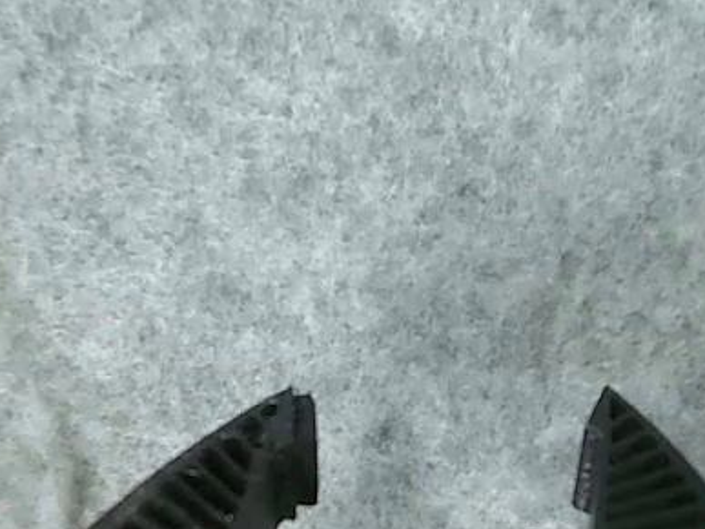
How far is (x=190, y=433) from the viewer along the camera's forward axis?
0.143 metres

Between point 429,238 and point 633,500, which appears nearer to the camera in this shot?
point 633,500

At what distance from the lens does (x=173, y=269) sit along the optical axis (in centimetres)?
13.8

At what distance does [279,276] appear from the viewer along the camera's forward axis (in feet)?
0.448

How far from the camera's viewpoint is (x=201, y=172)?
13.4cm

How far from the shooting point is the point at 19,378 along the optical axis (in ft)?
0.467

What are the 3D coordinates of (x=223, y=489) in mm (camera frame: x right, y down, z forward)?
(-17, 29, 106)

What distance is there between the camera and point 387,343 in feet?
0.452

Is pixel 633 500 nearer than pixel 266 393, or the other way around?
pixel 633 500

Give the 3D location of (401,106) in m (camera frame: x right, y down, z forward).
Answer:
(0.008, -0.025, 0.131)

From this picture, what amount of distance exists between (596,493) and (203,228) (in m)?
0.073

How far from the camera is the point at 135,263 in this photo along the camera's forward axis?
138 mm

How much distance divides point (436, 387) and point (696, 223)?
49 millimetres

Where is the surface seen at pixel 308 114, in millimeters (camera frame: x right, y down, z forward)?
(-7, -24, 132)

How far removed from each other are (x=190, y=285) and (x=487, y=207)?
0.165 ft

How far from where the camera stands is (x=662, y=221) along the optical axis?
0.430ft

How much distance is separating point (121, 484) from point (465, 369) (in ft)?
0.209

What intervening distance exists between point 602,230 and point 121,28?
82 mm

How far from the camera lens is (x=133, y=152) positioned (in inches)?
5.29

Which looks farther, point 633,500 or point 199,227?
point 199,227

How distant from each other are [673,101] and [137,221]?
0.284ft
